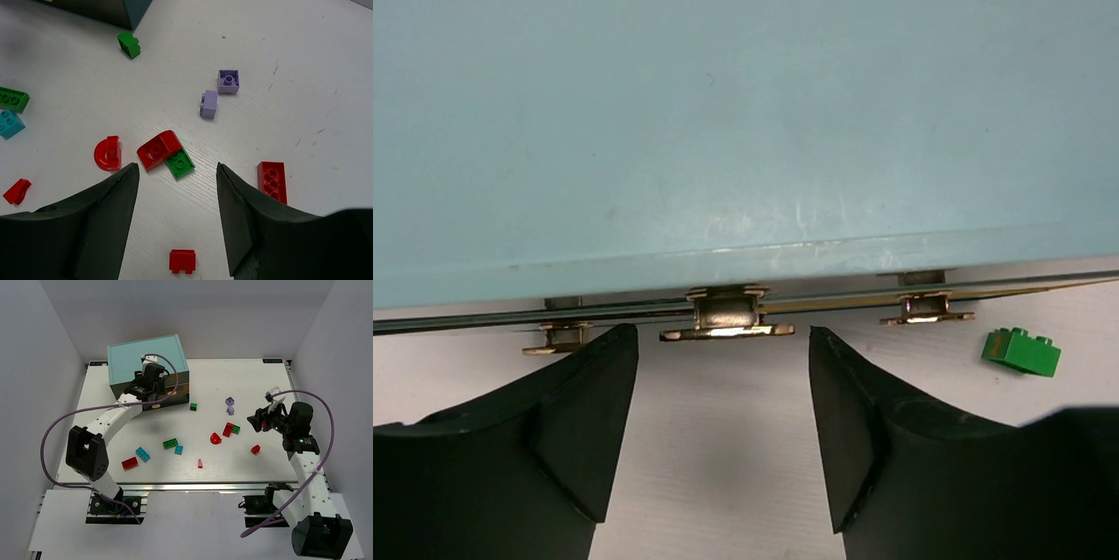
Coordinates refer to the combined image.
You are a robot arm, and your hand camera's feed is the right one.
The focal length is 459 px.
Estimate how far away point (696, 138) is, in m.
0.104
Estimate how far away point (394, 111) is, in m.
0.110
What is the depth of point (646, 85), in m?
0.106
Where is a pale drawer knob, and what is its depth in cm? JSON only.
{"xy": [726, 314], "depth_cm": 13.1}
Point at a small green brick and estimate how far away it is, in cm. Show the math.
Position in the image: (1020, 350)
Endpoints: (1016, 370), (1028, 333)
Span in pixels = √((1028 − 1016)² + (370 − 333)²) = 39 px
Real span ≈ 2.6 cm
Distance = focal length × real span ÷ span in pixels = 459 × 2.6 ÷ 39 = 30.6 cm
